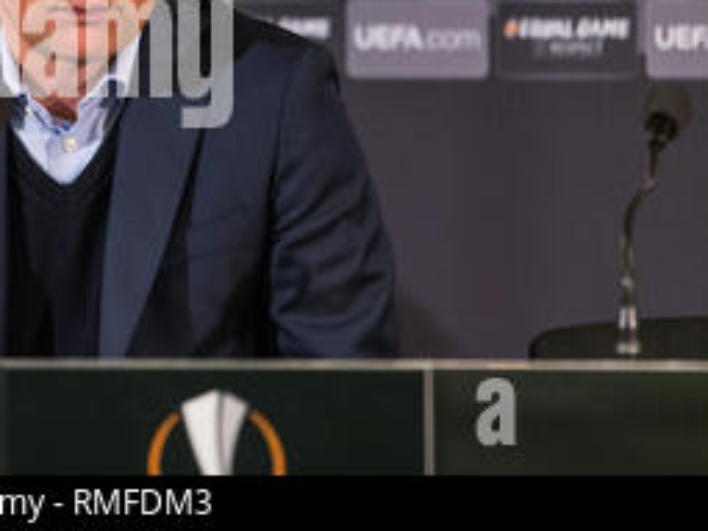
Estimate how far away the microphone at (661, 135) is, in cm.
611.5
